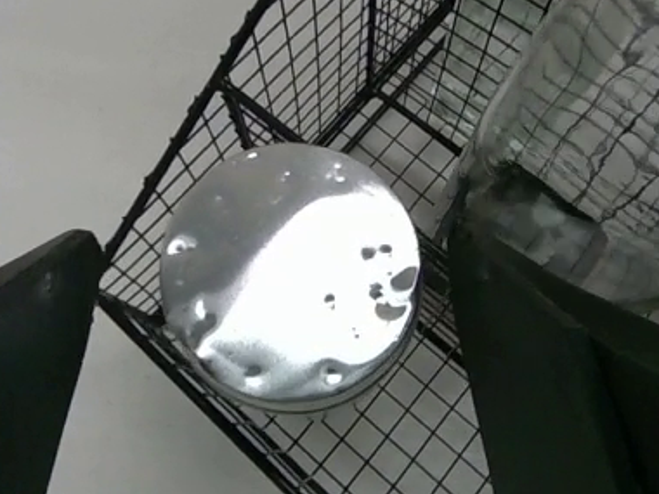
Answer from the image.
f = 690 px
How far into the scene is the basket, counting from the camera in mm? A rough figure will do. -> Somewhere near 298 millimeters.
How far into the scene is the silver-lidded jar, counting from the camera in mm? A rough figure will do. -> Somewhere near 144 millimeters.
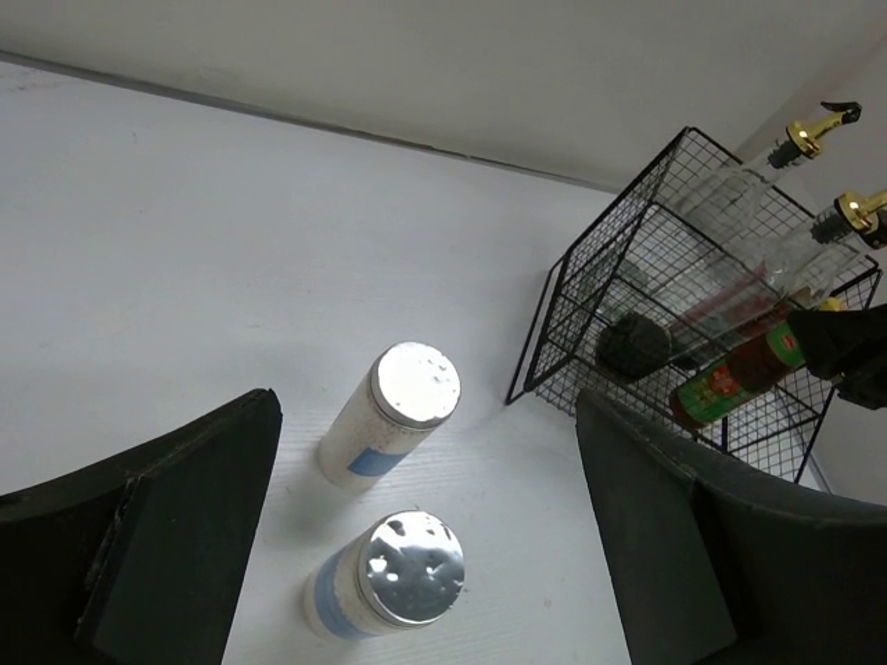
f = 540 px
How far into the scene is the silver-lidded jar at x=408, y=394, counting from the camera in mm? A rough figure will do. -> Somewhere near 331 millimeters.
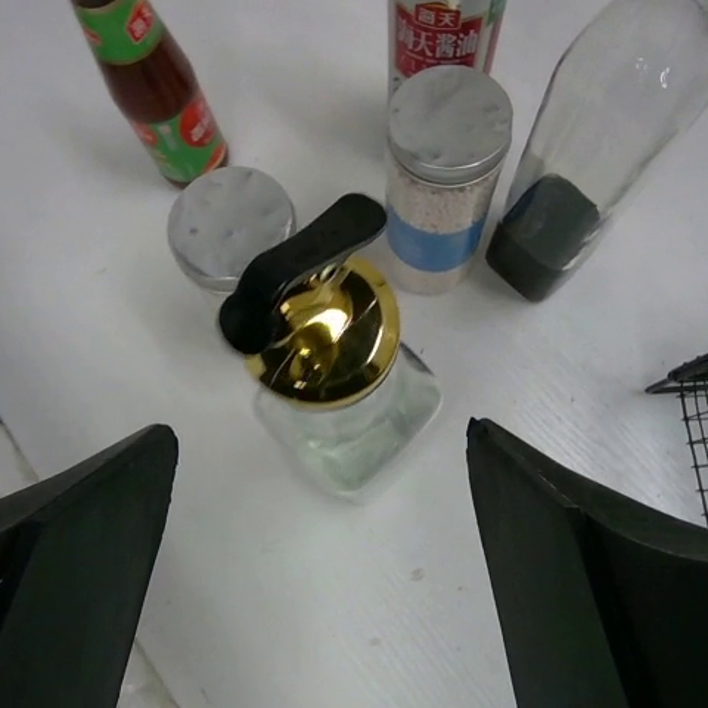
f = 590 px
How far into the scene is the short silver-lidded jar at x=450, y=111, counting from the camera in mm? A rough figure will do. -> Somewhere near 264 millimeters.
